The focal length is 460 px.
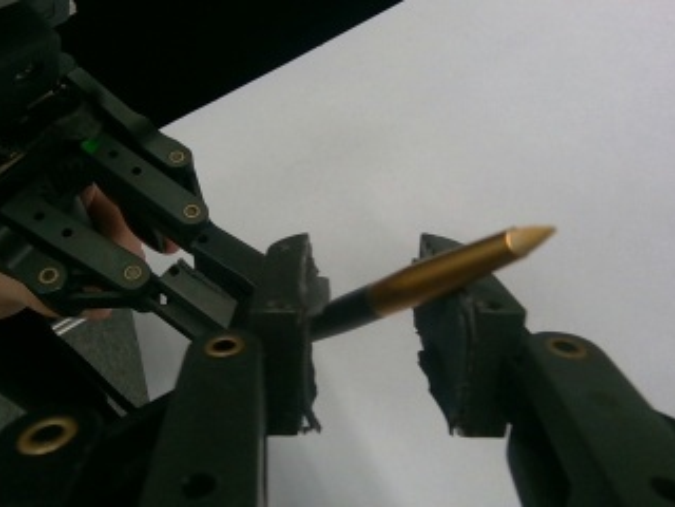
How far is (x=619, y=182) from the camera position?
0.271 m

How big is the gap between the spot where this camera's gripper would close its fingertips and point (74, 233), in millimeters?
84

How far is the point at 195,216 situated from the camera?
0.457 feet

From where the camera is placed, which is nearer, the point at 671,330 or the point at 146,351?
the point at 671,330

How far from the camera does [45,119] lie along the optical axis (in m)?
0.142

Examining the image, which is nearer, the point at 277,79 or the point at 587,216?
the point at 587,216

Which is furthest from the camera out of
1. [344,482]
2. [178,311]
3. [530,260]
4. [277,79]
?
[277,79]

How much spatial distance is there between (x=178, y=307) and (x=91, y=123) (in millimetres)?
70

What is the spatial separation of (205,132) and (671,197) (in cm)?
36.0

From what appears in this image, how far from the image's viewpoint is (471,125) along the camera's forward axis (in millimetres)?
334

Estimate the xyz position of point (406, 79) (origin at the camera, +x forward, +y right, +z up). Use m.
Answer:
(0.391, 0.058, 0.148)

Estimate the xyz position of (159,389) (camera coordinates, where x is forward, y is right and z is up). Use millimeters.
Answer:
(270, -107, -81)

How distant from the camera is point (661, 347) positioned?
8.34 inches

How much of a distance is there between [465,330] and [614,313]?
18.9 centimetres

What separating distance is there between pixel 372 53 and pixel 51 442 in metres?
0.435

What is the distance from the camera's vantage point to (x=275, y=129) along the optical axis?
397 mm

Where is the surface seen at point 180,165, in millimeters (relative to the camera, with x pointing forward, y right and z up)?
(148, -51, 29)

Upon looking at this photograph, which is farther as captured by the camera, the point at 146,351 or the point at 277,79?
the point at 277,79

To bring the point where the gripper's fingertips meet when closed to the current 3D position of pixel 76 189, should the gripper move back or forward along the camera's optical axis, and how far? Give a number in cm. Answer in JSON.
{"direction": "forward", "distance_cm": 4.5}

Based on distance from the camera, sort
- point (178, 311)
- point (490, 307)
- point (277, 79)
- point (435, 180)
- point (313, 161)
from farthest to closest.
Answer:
point (277, 79)
point (313, 161)
point (435, 180)
point (178, 311)
point (490, 307)

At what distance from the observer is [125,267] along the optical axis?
0.128 metres

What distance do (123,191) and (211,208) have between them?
0.695 ft

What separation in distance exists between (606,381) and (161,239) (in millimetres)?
144

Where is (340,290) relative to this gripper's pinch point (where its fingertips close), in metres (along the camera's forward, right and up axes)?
(0.165, -0.003, -0.016)

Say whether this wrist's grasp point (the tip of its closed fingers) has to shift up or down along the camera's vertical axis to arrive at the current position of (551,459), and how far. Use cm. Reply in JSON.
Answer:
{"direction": "down", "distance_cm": 2.0}

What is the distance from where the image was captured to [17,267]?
0.123m

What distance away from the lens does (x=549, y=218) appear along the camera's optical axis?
269mm
